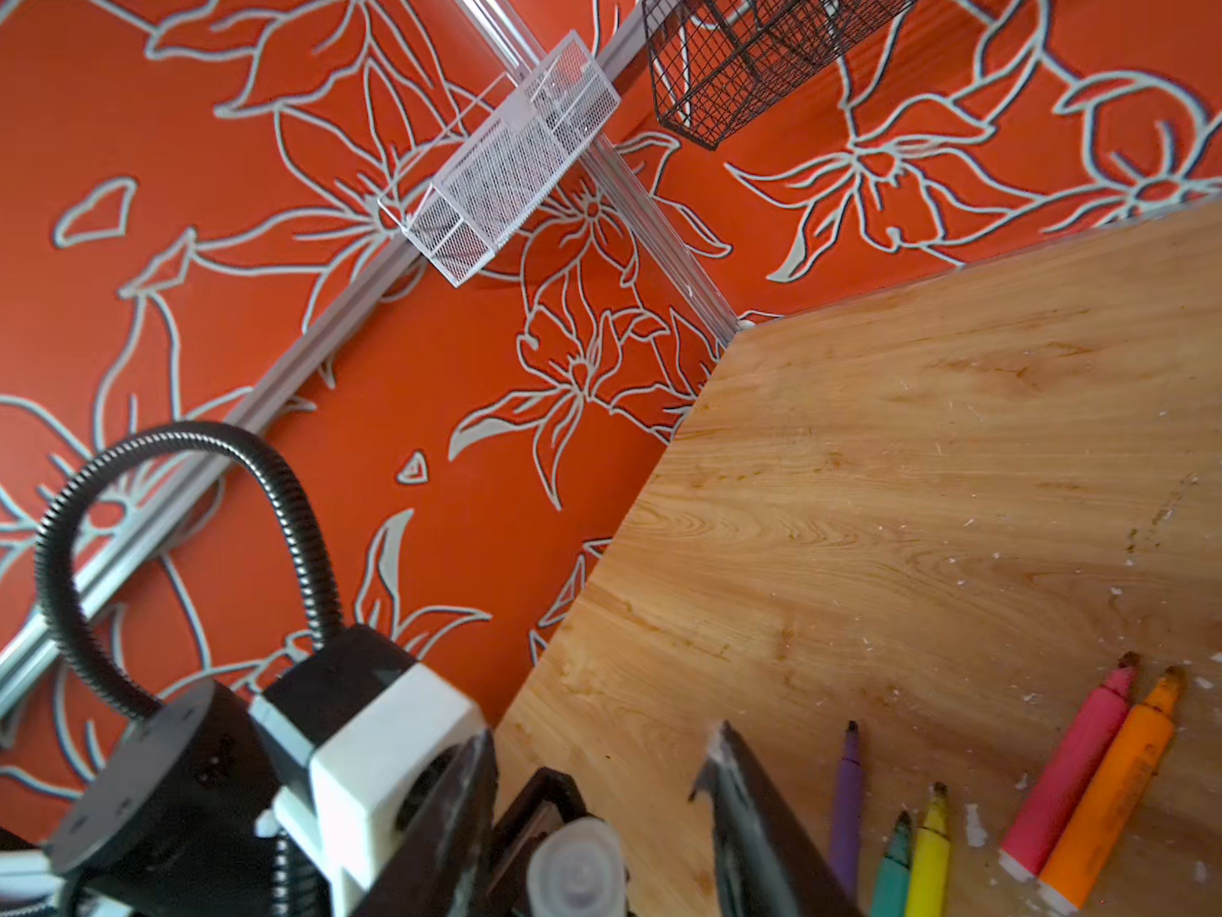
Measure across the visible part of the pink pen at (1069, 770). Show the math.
Actual size ≈ 12.4 cm
Endpoints: (1010, 875), (1137, 654)
Size in the image = √((1137 - 1010)² + (875 - 654)²) = 255 px
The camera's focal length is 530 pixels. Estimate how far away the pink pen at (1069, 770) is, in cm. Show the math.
Distance = focal length × actual size / size in the image = 530 × 12.4 / 255 = 25.8 cm
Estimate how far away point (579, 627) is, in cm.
65.1
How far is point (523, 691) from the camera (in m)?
0.651
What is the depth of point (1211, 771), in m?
0.239
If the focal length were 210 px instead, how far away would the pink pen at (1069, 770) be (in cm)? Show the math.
Distance = focal length × actual size / size in the image = 210 × 12.4 / 255 = 10.2 cm
